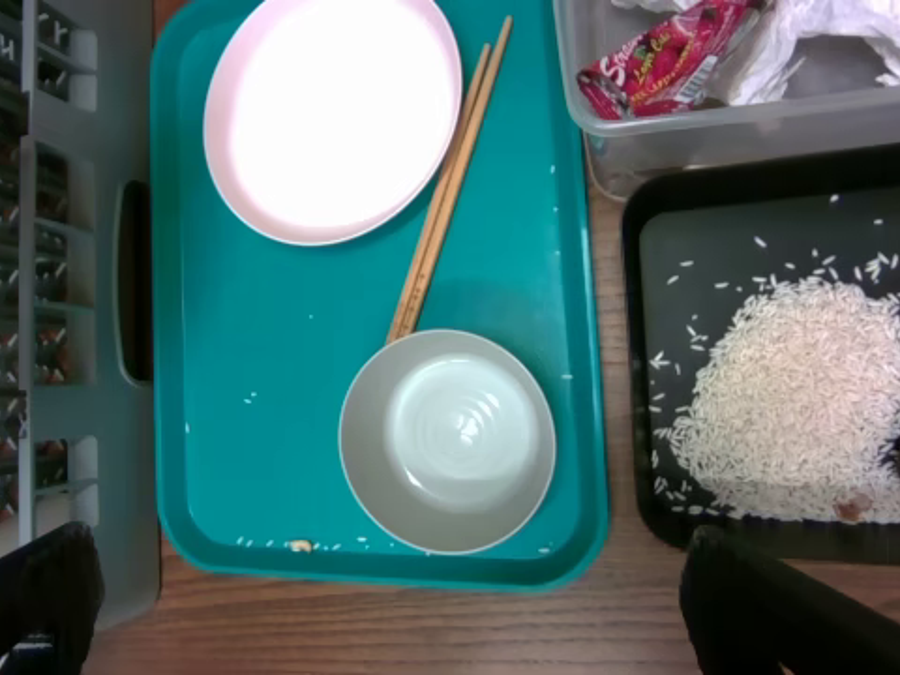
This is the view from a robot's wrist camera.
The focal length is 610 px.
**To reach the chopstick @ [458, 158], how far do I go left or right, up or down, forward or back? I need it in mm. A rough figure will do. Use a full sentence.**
The fingertips will meet the chopstick @ [458, 158] after a gripper-frame move of 41 mm right, 14 mm up and 319 mm forward.

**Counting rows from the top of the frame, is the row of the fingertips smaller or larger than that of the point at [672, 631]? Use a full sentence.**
The row number is smaller for the fingertips.

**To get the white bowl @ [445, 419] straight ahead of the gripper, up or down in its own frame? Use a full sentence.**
In the tool frame, pointing straight at the white bowl @ [445, 419] requires the gripper to move down.

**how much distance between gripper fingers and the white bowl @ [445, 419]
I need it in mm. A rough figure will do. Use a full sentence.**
The separation between the fingertips and the white bowl @ [445, 419] measures 278 mm.

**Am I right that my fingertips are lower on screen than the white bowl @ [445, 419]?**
Yes.

